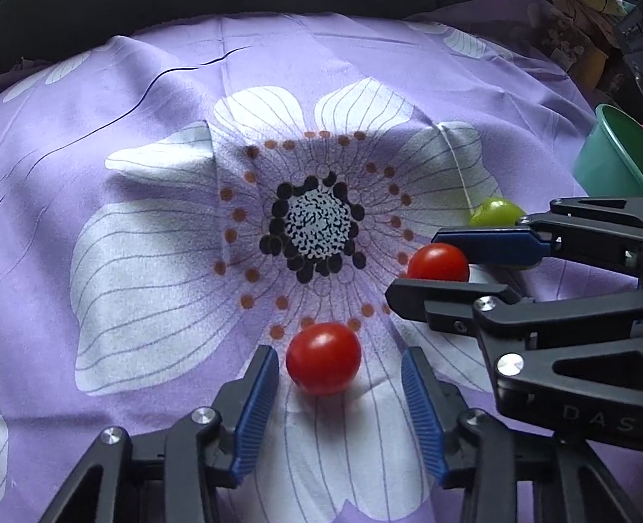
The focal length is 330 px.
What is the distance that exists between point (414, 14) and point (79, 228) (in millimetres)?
556

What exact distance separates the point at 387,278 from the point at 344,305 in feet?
0.082

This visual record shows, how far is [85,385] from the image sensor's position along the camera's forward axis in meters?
0.083

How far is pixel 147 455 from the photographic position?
0.065 m

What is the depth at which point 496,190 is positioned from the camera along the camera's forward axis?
173 mm

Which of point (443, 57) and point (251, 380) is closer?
point (251, 380)

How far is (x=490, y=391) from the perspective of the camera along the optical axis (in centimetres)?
12.3

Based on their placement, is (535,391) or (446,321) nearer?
(535,391)

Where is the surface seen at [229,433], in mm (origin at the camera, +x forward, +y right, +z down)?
(73, -25, 44)

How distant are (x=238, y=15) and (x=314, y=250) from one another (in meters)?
0.381

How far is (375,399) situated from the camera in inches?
4.70

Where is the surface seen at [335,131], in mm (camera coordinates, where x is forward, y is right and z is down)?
(155, 6, -66)

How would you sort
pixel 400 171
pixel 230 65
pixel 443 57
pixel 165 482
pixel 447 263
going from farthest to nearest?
1. pixel 443 57
2. pixel 230 65
3. pixel 400 171
4. pixel 447 263
5. pixel 165 482

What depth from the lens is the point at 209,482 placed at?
0.206ft

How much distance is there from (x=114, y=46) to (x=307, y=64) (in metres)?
0.240

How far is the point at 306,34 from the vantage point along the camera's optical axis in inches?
11.00

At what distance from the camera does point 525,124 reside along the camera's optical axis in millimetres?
237

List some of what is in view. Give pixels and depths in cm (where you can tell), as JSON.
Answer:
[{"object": "green fruit", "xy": [495, 211], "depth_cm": 15.2}, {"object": "green bowl", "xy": [616, 165]}]
